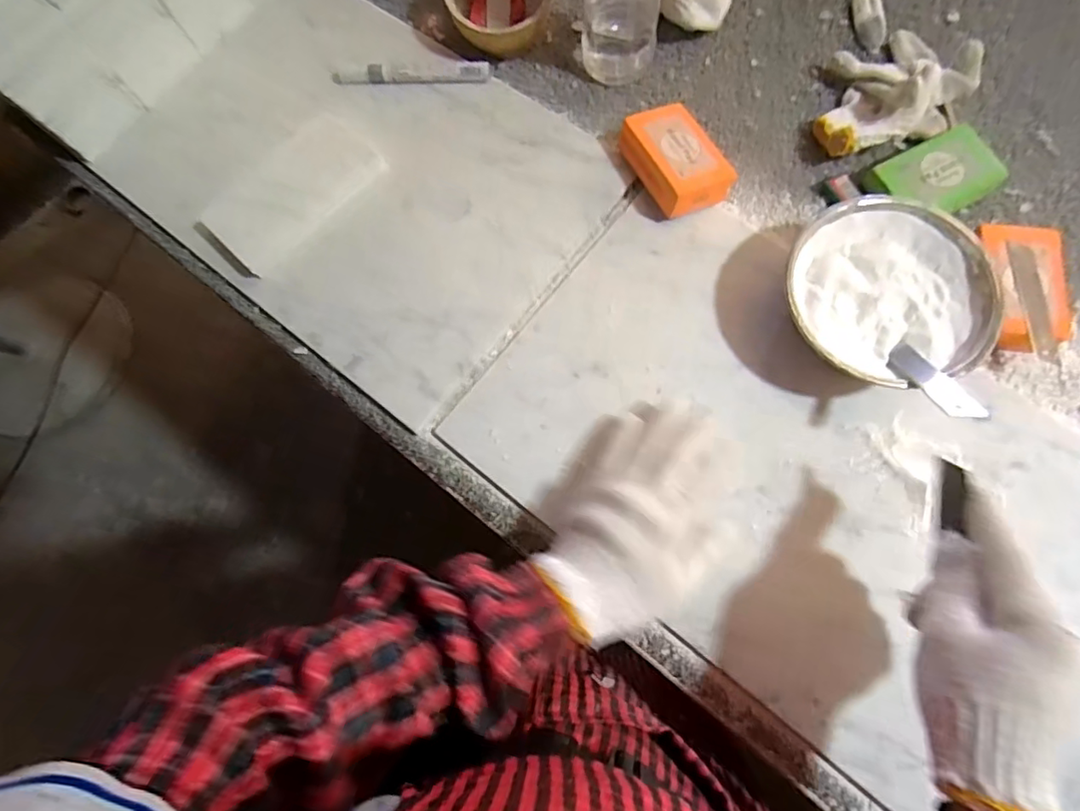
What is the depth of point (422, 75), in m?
0.52
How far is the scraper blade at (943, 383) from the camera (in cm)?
38.6
